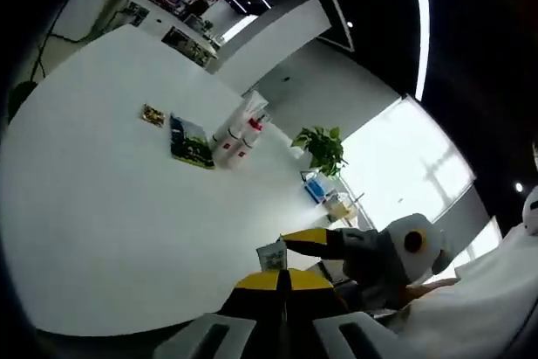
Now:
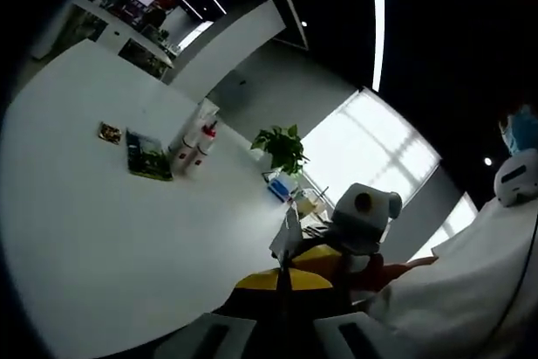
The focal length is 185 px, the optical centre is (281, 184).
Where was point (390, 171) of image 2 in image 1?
[425, 185]
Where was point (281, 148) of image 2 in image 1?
[321, 148]
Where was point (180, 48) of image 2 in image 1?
[225, 39]
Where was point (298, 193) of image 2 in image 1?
[333, 196]
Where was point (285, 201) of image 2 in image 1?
[320, 202]
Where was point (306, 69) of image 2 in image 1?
[350, 71]
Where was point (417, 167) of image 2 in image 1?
[451, 184]
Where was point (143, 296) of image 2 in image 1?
[171, 280]
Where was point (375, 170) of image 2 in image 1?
[411, 183]
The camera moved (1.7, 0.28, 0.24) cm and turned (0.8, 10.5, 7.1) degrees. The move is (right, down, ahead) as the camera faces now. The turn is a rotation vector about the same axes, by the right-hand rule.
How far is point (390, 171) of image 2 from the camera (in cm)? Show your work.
In image 1: (425, 185)
Lens distortion: too large to triangulate
Depth by eye ≈ 219.9 cm
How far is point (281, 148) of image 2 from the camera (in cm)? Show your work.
In image 1: (321, 148)
Lens distortion: small
With the camera's turn undone = (321, 148) rotated by (-0.8, -10.5, -7.1) degrees = (282, 149)
Disparity in x = 282 − 281 = 1 px, too small to triangulate
Depth by eye ≈ 119.4 cm
